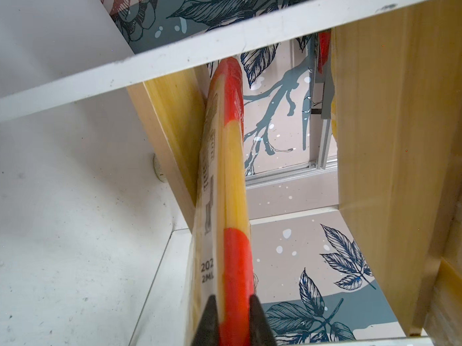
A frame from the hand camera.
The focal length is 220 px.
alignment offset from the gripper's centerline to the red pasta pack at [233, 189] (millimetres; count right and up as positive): 2, 32
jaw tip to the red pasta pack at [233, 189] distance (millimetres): 48
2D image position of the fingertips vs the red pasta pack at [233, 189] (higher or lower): lower
